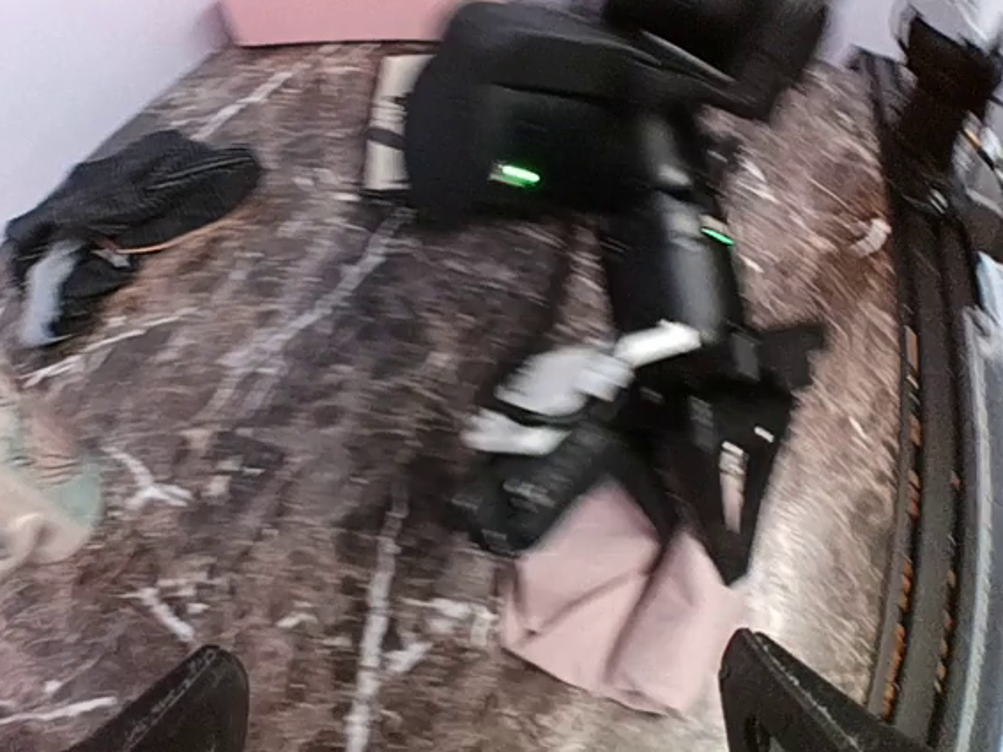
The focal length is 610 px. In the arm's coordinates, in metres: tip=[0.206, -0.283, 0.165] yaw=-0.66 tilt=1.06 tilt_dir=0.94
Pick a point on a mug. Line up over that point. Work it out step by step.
Mug: at (9, 482)
Spot straight below the gripper: (503, 721)
Gap right in the picture ≈ -0.214 m
Gap up in the picture ≈ 0.072 m
Picture right, in the arm's axes = (cos(yaw), sin(yaw)) = (cos(-0.66), sin(-0.66)) = (0.790, -0.613)
Picture up, in the arm's axes = (-sin(yaw), cos(yaw)) = (0.613, 0.790)
Move = gap right · picture right + gap up · picture up = -0.214 · (0.790, -0.613) + 0.072 · (0.613, 0.790) = (-0.125, 0.188) m
Target = tip + move = (0.206, -0.283) + (-0.125, 0.188) = (0.081, -0.095) m
Length of the move = √((-0.125)² + 0.188²) = 0.226 m
Lined up before the move (within 0.02 m)? 0.226 ≥ 0.02, so no
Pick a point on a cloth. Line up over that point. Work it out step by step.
Cloth: at (625, 618)
Spot straight below the gripper: (503, 721)
Gap right in the picture ≈ 0.053 m
Gap up in the picture ≈ 0.041 m
Picture right, in the arm's axes = (cos(yaw), sin(yaw)) = (cos(-0.66), sin(-0.66)) = (0.790, -0.613)
Picture up, in the arm's axes = (-sin(yaw), cos(yaw)) = (0.613, 0.790)
Move = gap right · picture right + gap up · picture up = 0.053 · (0.790, -0.613) + 0.041 · (0.613, 0.790) = (0.067, 0.000) m
Target = tip + move = (0.206, -0.283) + (0.067, 0.000) = (0.273, -0.283) m
Length of the move = √(0.067² + 0.000²) = 0.067 m
Lined up before the move (within 0.02 m)? 0.067 ≥ 0.02, so no
